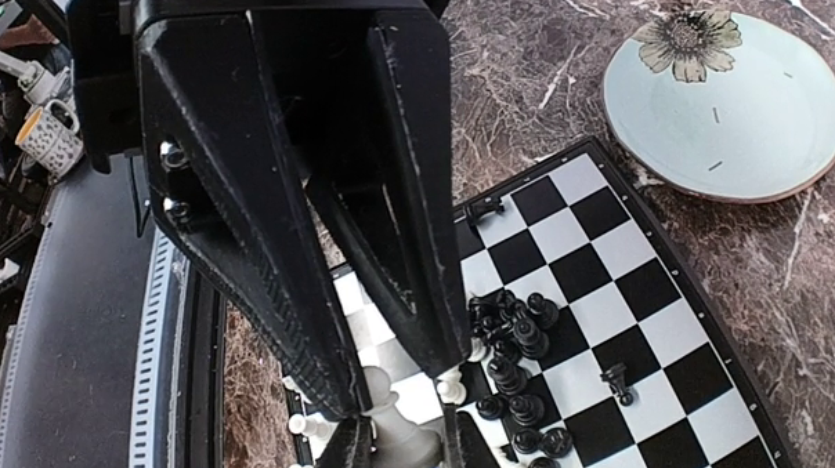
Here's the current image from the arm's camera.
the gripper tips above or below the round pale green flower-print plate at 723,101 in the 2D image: below
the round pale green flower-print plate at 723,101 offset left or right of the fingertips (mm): right by 245
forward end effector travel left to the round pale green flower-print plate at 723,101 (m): 0.244
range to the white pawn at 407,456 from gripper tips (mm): 13
